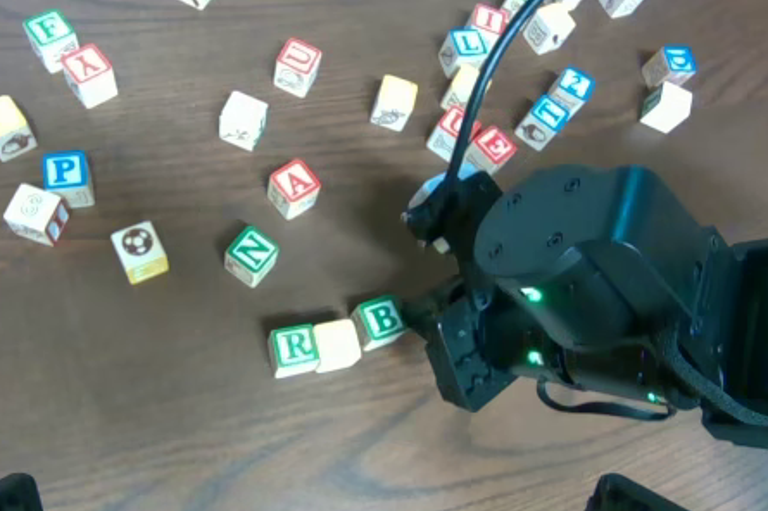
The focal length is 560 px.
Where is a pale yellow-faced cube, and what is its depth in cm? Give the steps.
Pixel: (396, 100)
Edges: (387, 126), (402, 80)
Apparent size = √((402 − 387)² + (126 − 80)²) = 48 px
Real size ≈ 3.9 cm
Distance = focal length × real size / apparent size = 560 × 3.9 / 48 = 45.5 cm
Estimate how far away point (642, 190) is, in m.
0.201
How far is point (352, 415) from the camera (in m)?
0.418
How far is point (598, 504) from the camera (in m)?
0.090
